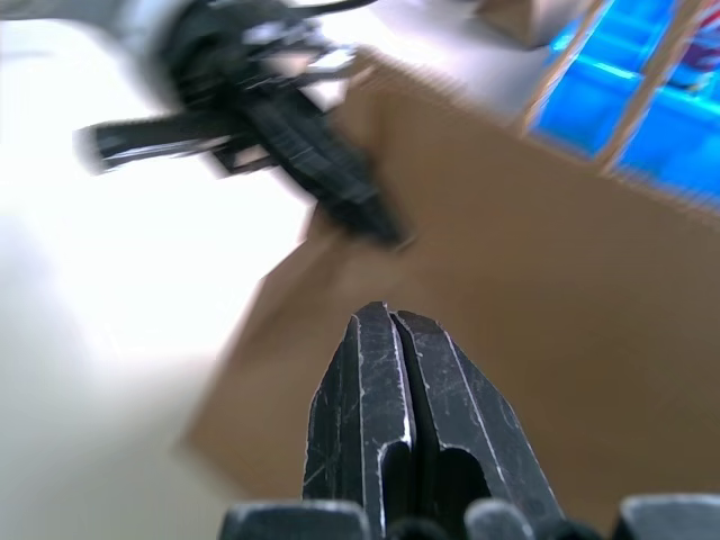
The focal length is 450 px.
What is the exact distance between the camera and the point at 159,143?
0.163 m

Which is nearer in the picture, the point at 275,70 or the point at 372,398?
the point at 372,398

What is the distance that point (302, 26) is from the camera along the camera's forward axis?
17.1 centimetres

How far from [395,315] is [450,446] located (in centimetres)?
3.0

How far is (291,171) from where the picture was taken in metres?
0.161

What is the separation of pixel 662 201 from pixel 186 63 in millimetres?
161

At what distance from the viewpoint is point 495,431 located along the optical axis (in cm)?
6.1

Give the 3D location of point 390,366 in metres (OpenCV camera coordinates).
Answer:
(0.006, 0.015, 0.069)

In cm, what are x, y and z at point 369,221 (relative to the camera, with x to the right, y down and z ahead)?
(0.5, -1.6, 15.0)

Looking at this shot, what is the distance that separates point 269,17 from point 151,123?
0.191 feet

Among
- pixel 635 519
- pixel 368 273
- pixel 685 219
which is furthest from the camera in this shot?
pixel 368 273

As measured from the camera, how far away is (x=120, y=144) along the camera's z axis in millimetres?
157

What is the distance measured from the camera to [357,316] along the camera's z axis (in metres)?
0.080

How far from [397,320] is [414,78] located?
94mm

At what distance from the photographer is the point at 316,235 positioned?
15.4 centimetres

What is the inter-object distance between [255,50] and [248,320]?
0.098m

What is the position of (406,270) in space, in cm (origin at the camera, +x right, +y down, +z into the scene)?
(1.7, 0.0, 14.6)

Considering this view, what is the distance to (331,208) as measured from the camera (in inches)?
6.18

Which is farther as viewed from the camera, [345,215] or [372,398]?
[345,215]

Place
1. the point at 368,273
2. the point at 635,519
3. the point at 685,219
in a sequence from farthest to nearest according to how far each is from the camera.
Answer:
the point at 368,273, the point at 685,219, the point at 635,519

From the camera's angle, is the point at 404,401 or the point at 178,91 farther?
the point at 178,91

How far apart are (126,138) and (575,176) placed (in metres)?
0.146

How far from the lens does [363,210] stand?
0.497 ft
